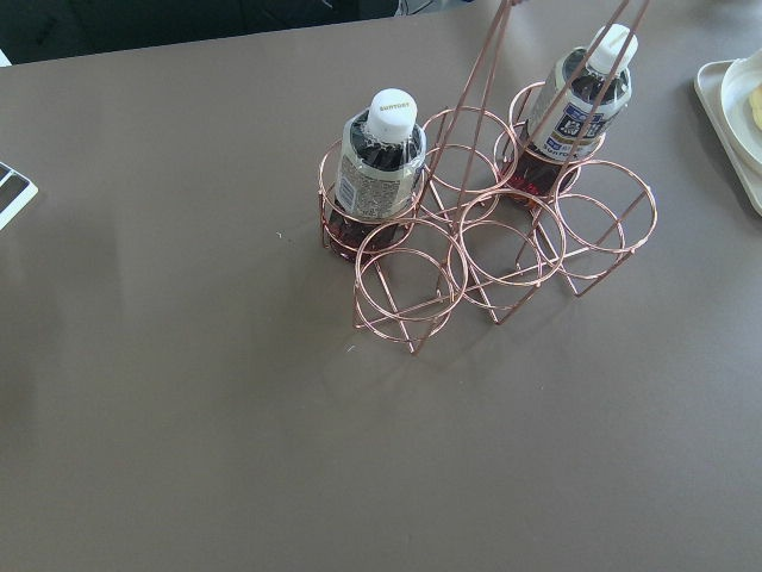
Hey, how wide's the bottle near (382, 160)? (Unit: centimeters) A rough figure will do.
Answer: 6 cm
please estimate depth for the bottle near (382, 160)
(Unit: centimeters) A rough figure will do.
Answer: 38 cm
